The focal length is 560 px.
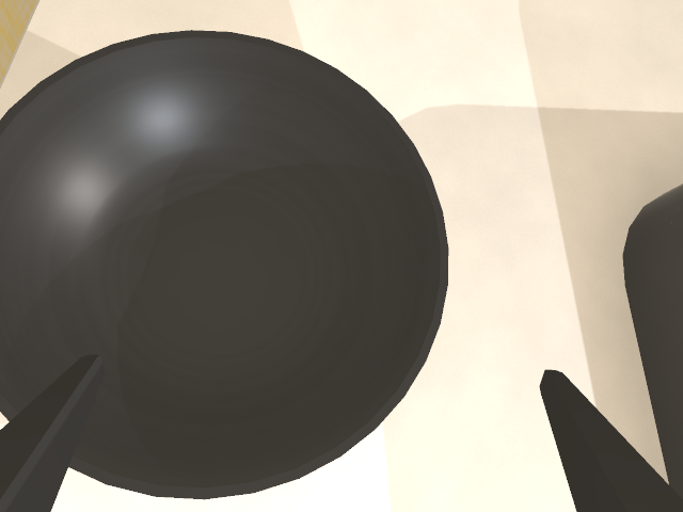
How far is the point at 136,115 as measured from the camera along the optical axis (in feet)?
0.684

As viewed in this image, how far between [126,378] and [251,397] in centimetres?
4.4

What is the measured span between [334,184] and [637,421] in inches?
6.53

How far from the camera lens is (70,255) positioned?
0.201 metres

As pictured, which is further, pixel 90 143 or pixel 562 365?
pixel 562 365

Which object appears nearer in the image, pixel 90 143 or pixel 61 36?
pixel 90 143

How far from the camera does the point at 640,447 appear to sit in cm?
23.7

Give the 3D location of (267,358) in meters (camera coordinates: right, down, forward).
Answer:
(-0.028, 0.039, 0.212)

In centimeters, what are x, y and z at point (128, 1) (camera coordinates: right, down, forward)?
(-9.6, -11.4, 25.0)

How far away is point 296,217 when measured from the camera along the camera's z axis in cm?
23.1

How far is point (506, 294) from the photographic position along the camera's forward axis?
9.65 inches

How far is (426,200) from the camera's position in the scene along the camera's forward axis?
0.199m

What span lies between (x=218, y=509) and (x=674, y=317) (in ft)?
0.642

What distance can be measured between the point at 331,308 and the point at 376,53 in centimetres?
12.9

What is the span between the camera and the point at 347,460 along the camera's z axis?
0.212 m

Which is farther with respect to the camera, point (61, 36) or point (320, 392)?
point (61, 36)

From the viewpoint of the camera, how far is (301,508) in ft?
0.671
